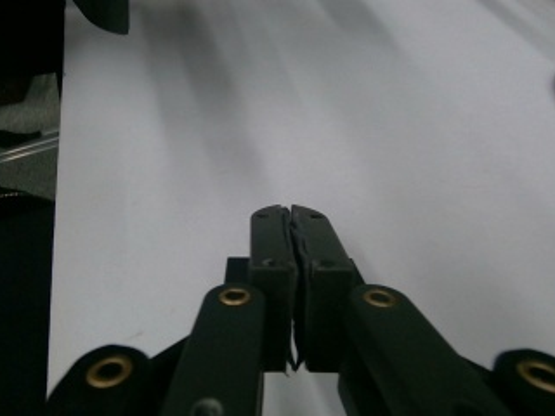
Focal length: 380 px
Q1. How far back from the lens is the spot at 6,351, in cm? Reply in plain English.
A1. The estimated depth of the spot at 6,351 from the camera is 19.2 cm.

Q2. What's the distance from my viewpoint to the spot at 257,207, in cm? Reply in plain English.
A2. Relative to the camera, the spot at 257,207 sits at a depth of 15.1 cm.

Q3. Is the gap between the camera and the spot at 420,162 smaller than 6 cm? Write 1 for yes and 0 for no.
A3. 0

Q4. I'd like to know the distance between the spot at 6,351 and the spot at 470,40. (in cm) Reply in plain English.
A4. The spot at 6,351 and the spot at 470,40 sit about 29.1 cm from each other.

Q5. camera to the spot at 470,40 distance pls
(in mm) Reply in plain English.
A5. The z-distance from the camera to the spot at 470,40 is 193 mm.

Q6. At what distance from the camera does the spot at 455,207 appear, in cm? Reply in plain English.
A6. From where the picture was taken, the spot at 455,207 is about 14.2 cm away.

